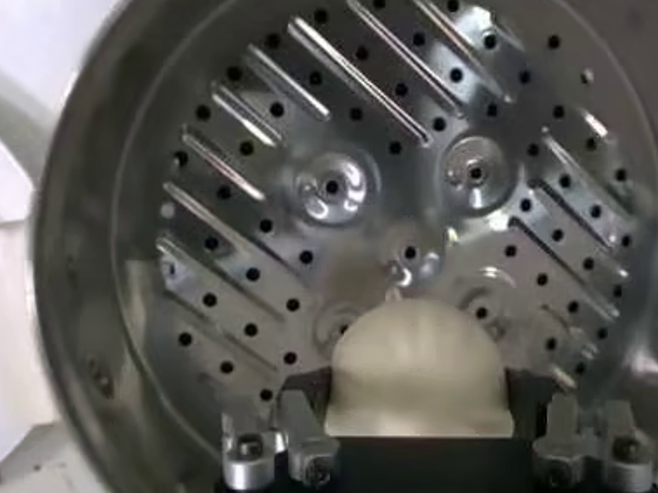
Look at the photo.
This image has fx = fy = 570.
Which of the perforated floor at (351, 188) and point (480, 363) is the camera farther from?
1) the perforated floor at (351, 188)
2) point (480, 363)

1

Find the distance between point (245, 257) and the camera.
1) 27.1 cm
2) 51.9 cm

1

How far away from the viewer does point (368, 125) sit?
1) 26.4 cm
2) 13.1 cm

1

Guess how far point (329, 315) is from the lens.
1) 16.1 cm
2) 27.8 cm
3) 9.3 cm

2

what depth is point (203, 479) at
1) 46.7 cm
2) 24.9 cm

2

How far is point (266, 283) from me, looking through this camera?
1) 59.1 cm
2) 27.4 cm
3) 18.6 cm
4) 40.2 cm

2

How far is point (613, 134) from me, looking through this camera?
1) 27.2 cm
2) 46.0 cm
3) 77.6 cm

1

